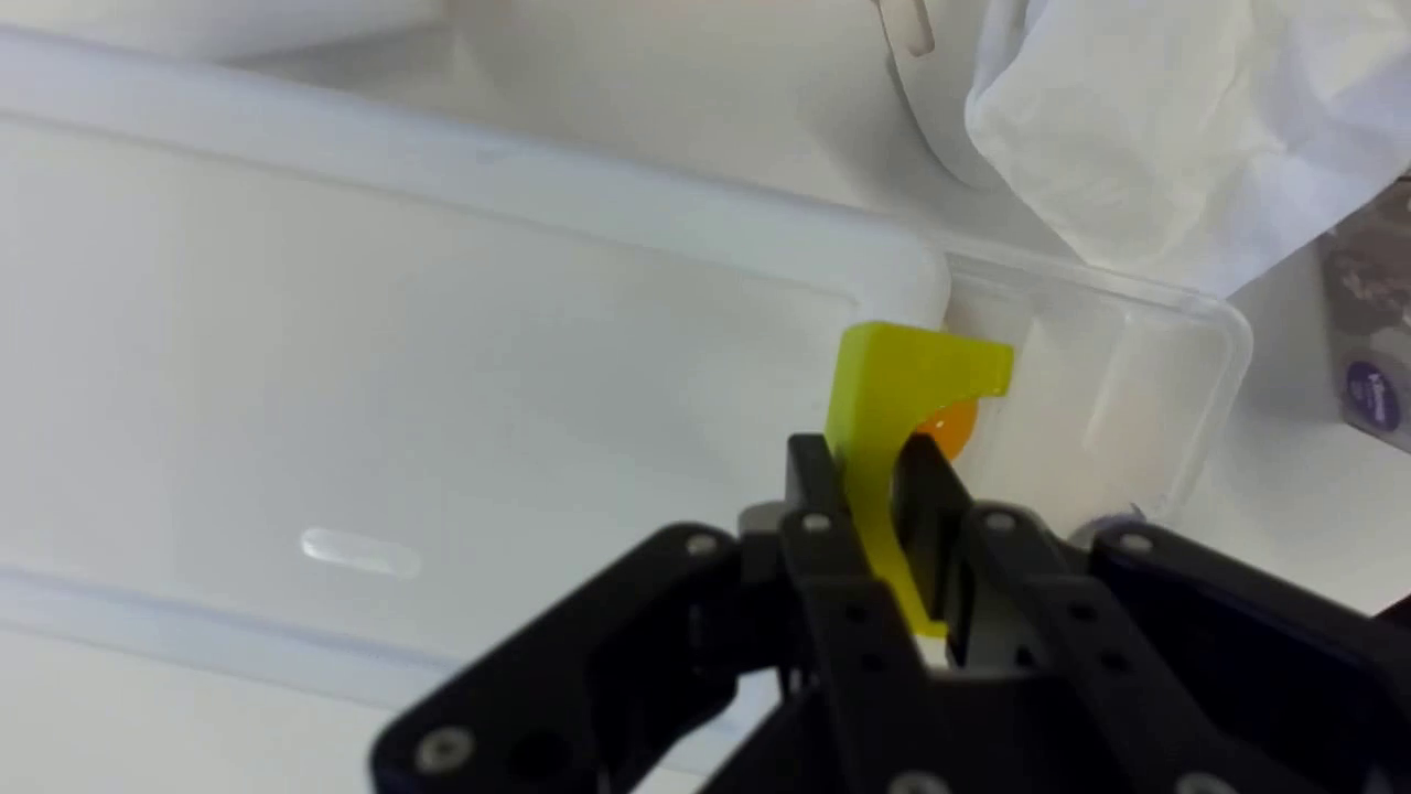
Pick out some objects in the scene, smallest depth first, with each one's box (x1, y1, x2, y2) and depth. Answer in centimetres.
1. clear plastic container: [0, 32, 1250, 708], 25.8 cm
2. white plastic bag: [966, 0, 1411, 296], 27.3 cm

